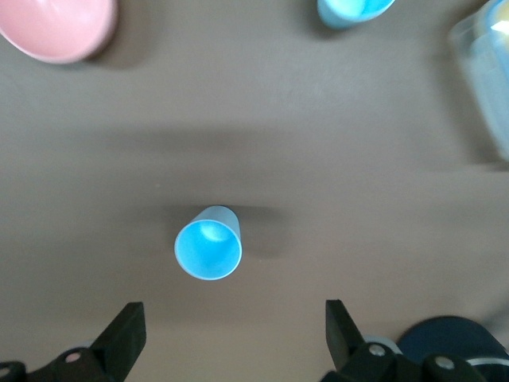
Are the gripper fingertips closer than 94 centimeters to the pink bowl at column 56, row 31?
yes
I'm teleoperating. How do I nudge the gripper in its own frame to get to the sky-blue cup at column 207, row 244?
5.5 centimeters to the left, 4.5 centimeters down, 26.7 centimeters forward
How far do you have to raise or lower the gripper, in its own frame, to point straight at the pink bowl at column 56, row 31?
22.6 centimeters up
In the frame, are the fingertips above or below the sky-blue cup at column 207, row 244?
below
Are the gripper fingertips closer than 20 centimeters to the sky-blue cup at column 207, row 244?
no
